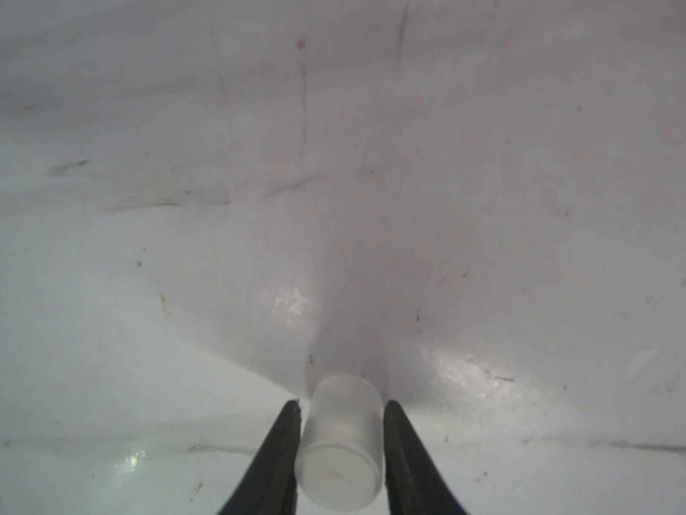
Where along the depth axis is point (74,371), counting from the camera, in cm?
11.7 cm from the camera.
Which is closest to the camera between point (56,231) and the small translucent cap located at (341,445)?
That would be the small translucent cap located at (341,445).
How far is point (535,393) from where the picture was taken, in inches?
Roughly 3.5 in from the viewpoint.
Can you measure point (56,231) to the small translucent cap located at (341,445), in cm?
Somewhere around 11.3 cm.
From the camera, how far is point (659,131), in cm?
The camera is 6.5 cm from point (659,131).
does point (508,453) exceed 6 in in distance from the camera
No.
